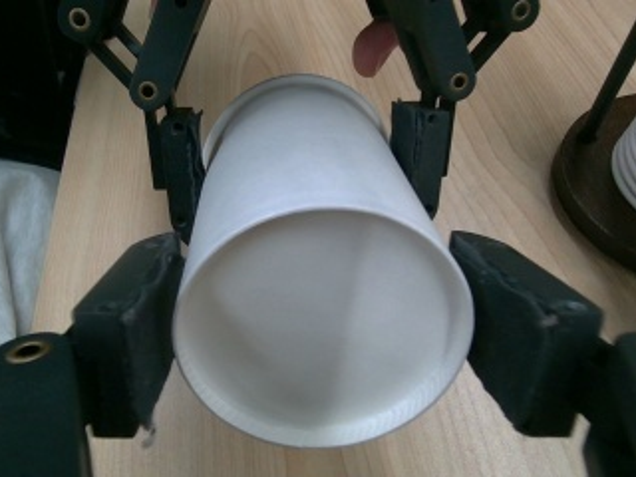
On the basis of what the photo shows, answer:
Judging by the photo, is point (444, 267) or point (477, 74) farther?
point (477, 74)

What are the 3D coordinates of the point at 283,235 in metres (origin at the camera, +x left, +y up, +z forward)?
(0.006, 0.000, 0.069)

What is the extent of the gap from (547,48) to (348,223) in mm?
266

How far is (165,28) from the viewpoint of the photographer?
95mm

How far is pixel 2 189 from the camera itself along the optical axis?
240 mm

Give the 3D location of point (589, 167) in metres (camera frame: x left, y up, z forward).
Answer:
(-0.123, 0.032, 0.208)

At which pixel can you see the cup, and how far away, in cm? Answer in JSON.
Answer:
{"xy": [317, 269], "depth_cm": 7.2}

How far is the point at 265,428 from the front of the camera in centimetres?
8.1

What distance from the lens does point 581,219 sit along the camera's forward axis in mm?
199

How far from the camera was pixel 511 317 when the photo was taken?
0.249ft

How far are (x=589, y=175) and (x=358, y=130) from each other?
0.512 ft

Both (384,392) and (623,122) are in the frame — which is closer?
(384,392)

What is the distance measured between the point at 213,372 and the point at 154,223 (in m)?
0.166

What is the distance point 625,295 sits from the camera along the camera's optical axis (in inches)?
7.35

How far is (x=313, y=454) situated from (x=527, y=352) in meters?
0.115

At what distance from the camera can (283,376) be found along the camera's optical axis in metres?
0.080

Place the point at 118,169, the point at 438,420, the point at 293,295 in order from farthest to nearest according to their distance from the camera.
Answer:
the point at 118,169 > the point at 438,420 > the point at 293,295

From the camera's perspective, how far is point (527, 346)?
7.2cm
